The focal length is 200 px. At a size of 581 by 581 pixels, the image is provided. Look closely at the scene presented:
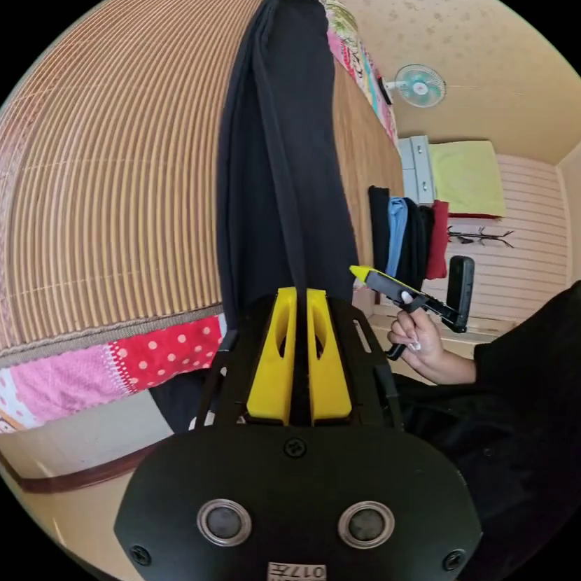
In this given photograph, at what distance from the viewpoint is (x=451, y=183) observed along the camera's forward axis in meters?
1.535

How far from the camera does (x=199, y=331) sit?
0.214 m

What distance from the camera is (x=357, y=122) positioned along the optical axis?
0.536 meters

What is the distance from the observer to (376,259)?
0.623 m

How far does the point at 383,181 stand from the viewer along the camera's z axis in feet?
2.463

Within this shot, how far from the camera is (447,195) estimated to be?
1.604 metres

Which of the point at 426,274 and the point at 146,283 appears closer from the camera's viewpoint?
the point at 146,283

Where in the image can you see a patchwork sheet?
(106,371)

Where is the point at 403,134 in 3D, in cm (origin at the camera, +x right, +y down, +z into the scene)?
(120.8, -174.4, 155.1)

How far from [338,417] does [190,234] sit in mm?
214

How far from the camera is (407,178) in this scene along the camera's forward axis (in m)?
1.703

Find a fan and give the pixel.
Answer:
(418, 84)

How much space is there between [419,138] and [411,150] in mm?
175

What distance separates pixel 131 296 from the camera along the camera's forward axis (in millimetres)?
156

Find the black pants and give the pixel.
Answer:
[283,145]

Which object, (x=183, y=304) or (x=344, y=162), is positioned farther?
(x=344, y=162)

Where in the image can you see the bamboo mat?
(106, 160)

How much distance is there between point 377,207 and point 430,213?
31.6 cm

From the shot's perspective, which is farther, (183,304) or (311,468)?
(183,304)

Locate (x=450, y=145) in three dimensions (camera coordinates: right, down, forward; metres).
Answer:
(1.738, -1.645, 1.379)

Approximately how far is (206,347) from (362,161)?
71.4 cm
